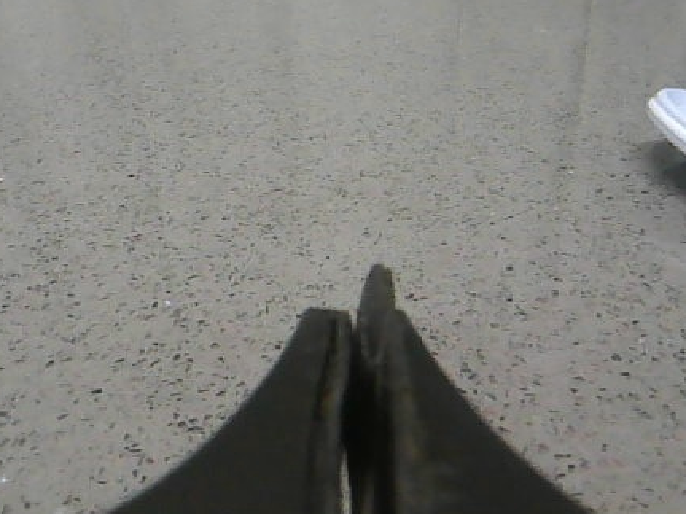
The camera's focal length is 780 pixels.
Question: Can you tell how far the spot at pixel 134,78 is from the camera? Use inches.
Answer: ~18.5 inches

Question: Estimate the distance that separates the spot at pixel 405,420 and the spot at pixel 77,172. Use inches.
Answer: ~11.9 inches

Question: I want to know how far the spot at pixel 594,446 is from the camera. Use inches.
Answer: ~8.2 inches

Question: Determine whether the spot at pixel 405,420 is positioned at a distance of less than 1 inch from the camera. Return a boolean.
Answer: false

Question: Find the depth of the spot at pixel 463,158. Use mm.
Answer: ~363 millimetres

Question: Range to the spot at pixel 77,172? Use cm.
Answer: ~35.5 centimetres

